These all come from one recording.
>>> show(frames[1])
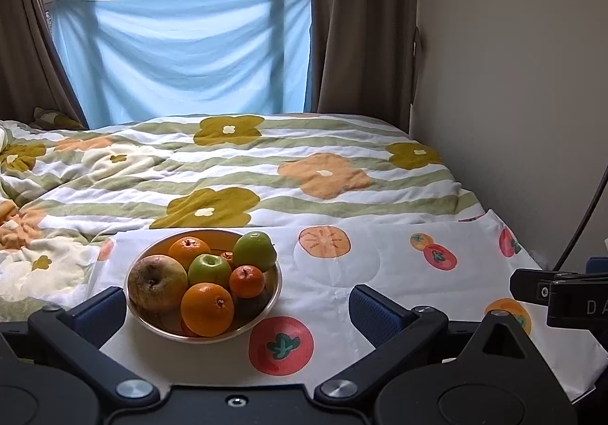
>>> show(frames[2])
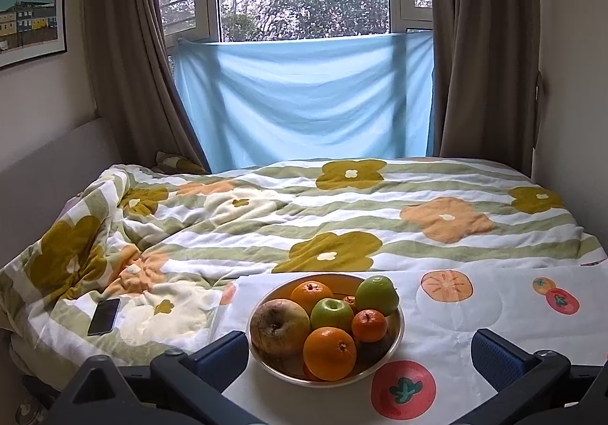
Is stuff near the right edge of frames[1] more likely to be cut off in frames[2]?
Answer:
yes
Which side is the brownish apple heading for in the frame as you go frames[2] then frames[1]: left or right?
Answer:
left
